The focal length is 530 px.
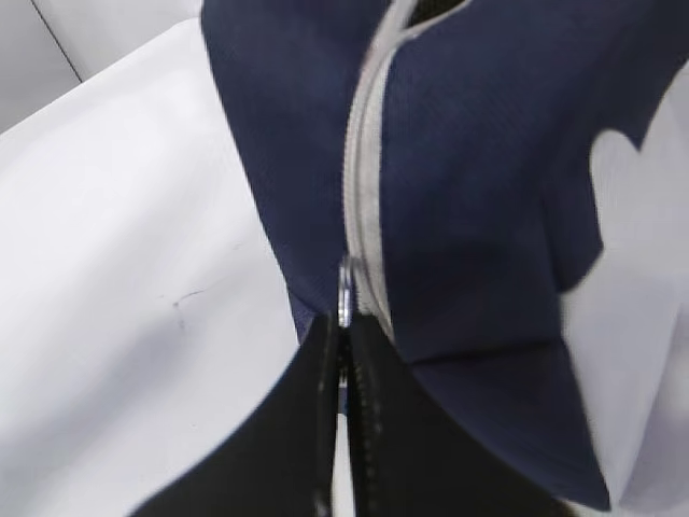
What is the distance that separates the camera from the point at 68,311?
0.380 metres

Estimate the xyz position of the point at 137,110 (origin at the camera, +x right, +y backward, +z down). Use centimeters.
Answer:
(-23.7, -60.0, -14.5)

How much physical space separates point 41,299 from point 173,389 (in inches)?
6.26

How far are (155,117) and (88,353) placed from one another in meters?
0.310

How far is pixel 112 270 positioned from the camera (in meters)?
0.400

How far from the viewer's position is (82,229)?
449 mm

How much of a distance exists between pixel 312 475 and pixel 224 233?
349 mm

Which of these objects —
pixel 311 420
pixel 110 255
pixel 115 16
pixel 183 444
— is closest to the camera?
pixel 311 420

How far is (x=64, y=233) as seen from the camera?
452 millimetres

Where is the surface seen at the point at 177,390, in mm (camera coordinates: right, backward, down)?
(-98, -308, 88)

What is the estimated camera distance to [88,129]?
593 mm

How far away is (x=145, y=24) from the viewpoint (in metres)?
0.855

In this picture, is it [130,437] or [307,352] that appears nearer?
[307,352]

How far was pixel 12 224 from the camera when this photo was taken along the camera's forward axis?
483 millimetres

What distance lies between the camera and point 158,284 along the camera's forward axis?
375mm

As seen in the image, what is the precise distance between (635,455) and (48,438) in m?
0.310

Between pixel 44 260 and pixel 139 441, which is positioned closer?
pixel 139 441

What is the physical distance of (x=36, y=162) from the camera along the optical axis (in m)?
0.565

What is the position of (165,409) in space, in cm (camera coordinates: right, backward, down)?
(-10.3, -30.1, 9.7)

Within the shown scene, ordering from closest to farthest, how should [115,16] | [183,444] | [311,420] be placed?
[311,420], [183,444], [115,16]

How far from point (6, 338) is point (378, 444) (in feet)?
1.287

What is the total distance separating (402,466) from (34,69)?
1.135m
